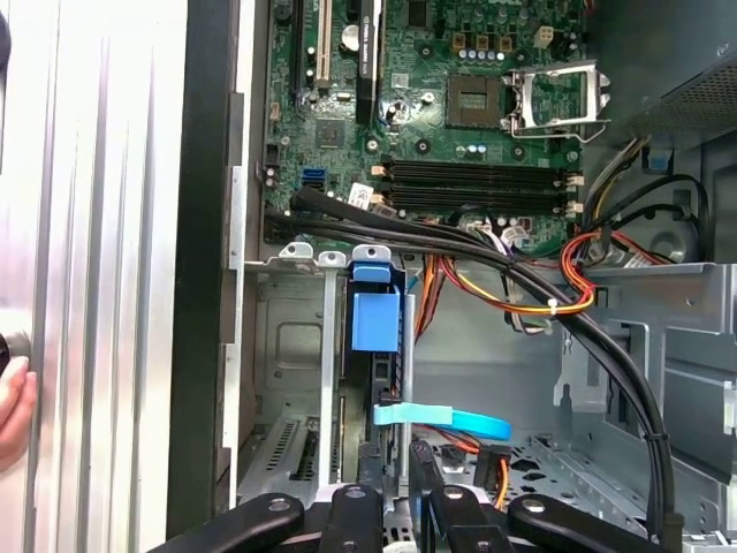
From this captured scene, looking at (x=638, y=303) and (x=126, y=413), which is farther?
(x=126, y=413)

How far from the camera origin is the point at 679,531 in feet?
0.660

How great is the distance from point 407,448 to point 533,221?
0.714 feet

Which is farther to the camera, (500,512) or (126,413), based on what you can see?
(126,413)

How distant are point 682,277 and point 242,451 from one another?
28.7 cm

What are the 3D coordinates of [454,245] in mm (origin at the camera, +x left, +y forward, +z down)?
(-54, 285, -22)

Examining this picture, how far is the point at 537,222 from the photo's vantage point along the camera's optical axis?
1.167 feet

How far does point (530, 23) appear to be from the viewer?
1.168 ft

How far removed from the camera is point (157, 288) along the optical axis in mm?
360

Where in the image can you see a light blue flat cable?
(443,418)

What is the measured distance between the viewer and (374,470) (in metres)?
0.134

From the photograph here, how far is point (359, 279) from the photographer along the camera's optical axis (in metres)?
0.204

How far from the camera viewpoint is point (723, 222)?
34.5 centimetres

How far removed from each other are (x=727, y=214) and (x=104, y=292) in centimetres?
48.7

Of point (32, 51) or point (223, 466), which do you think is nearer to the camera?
point (223, 466)

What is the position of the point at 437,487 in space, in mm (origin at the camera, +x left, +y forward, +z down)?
(-18, 118, 54)

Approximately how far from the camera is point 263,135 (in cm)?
34.2

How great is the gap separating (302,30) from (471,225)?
0.638ft
